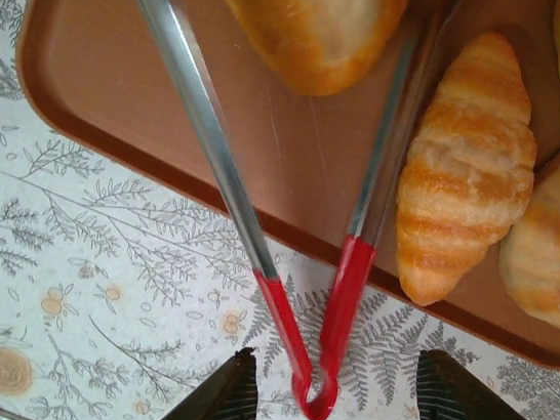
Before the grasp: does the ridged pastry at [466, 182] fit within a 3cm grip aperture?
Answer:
no
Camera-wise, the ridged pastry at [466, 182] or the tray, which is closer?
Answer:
the ridged pastry
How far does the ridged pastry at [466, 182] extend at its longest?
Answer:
around 13.5cm
